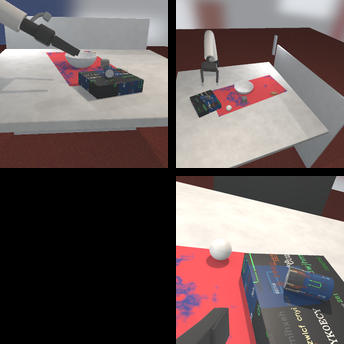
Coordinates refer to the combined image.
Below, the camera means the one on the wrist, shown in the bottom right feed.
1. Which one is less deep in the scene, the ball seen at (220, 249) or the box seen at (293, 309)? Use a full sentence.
Out of the ball seen at (220, 249) and the box seen at (293, 309), closest to the camera is the box.
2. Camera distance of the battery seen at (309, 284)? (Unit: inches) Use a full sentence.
Relative to the camera, the battery seen at (309, 284) sits at a depth of 9.8 inches.
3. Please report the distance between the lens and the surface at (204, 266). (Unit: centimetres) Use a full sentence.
Looking through the camera, the surface at (204, 266) is about 35.1 centimetres away.
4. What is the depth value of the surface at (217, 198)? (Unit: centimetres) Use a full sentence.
The camera is separated from the surface at (217, 198) by 61.9 centimetres.
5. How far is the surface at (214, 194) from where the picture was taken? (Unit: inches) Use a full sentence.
The surface at (214, 194) has a depth from the camera of 25.2 inches.
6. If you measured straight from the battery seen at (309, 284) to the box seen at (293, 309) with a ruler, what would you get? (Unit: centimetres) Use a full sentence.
Going straight from the battery seen at (309, 284) to the box seen at (293, 309) covers 3.8 centimetres.
